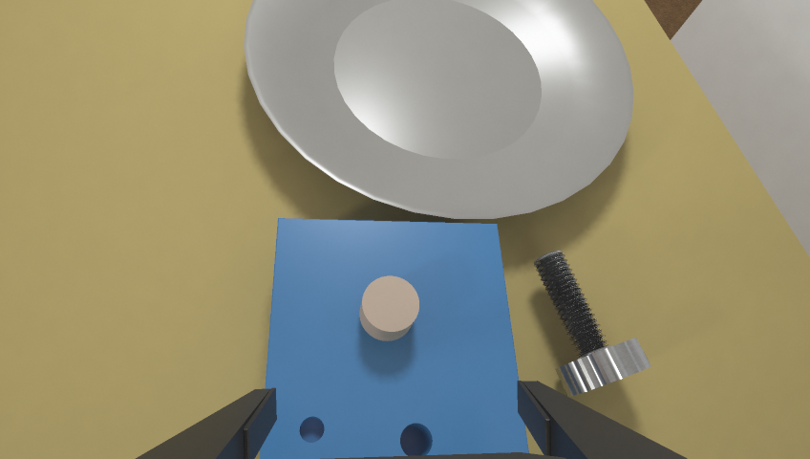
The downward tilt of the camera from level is 63 degrees.
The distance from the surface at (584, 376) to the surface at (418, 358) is 7.2 centimeters.
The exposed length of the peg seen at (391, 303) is 1.5 centimeters.
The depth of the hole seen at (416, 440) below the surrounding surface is 1.3 centimeters.
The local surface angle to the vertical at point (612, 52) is 62 degrees.
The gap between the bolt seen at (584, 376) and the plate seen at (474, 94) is 2.3 centimeters.
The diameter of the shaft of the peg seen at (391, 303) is 2.2 centimeters.
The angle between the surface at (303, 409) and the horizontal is 0 degrees.
